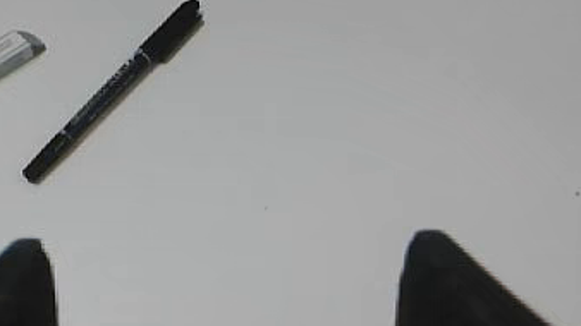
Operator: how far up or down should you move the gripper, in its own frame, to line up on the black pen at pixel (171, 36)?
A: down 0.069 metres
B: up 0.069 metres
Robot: A
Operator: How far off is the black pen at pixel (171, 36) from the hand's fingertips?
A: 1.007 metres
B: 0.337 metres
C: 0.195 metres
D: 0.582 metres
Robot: B
